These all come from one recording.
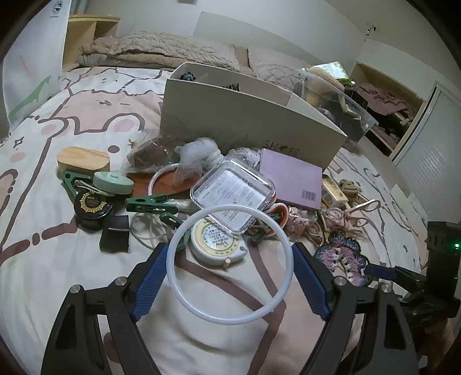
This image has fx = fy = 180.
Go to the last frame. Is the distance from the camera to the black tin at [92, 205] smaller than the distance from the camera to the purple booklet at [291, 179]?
yep
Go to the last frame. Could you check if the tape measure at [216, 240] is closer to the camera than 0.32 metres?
yep
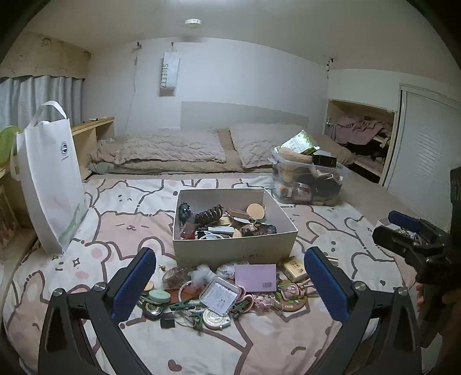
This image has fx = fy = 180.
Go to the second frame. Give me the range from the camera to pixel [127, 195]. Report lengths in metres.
0.714 metres
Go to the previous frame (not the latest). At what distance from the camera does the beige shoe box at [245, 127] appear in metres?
0.229 metres
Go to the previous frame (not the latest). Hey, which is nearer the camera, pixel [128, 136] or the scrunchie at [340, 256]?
the scrunchie at [340, 256]
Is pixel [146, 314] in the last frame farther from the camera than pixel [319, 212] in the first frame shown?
yep
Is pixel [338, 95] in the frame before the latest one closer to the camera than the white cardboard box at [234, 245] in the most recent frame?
nope
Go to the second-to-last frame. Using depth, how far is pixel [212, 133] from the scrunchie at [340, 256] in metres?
0.248 metres
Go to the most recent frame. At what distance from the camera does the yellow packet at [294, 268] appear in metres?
0.420 metres
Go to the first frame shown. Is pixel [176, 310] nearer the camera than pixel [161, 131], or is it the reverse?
pixel [176, 310]
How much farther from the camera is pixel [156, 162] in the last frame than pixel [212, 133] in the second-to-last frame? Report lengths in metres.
0.711 metres
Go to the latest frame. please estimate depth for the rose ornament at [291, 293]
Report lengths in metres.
0.354 metres
